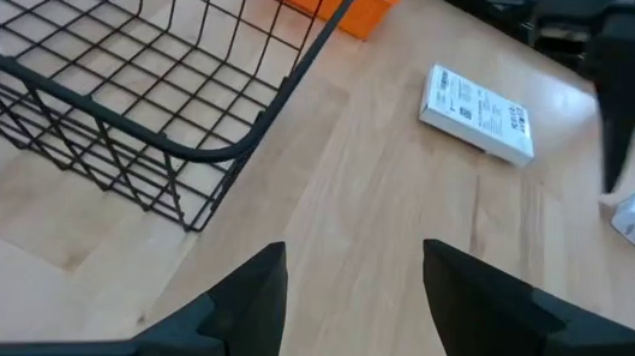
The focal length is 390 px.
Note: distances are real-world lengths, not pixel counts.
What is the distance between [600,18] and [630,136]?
0.061 meters

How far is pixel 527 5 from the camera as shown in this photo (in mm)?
534

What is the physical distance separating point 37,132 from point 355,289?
0.764 feet

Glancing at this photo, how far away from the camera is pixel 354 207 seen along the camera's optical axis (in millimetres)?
298

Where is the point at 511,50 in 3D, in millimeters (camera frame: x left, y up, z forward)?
(-266, 174, 534)

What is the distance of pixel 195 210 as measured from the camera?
0.255 m

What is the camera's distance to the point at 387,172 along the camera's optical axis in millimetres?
330

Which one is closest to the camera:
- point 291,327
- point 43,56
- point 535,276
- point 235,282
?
point 235,282

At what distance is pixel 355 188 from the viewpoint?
309mm

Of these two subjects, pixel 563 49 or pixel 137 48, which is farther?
pixel 137 48

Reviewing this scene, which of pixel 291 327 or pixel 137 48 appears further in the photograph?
pixel 137 48

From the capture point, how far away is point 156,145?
0.129 metres

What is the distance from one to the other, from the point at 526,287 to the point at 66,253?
231 mm

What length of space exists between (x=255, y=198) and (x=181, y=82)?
11.9 centimetres

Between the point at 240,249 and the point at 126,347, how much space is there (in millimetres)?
219

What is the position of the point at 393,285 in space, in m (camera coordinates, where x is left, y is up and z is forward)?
(-0.053, -0.076, 0.270)

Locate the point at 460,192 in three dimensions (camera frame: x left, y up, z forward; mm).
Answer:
(-126, -13, 344)

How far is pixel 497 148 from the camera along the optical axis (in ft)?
1.237

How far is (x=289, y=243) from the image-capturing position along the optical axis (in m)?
0.263

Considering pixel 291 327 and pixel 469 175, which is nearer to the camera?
pixel 291 327

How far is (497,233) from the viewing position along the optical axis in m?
0.331

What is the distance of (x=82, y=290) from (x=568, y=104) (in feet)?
1.834

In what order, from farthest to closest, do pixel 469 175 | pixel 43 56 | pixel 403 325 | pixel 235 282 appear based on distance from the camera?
1. pixel 469 175
2. pixel 43 56
3. pixel 403 325
4. pixel 235 282
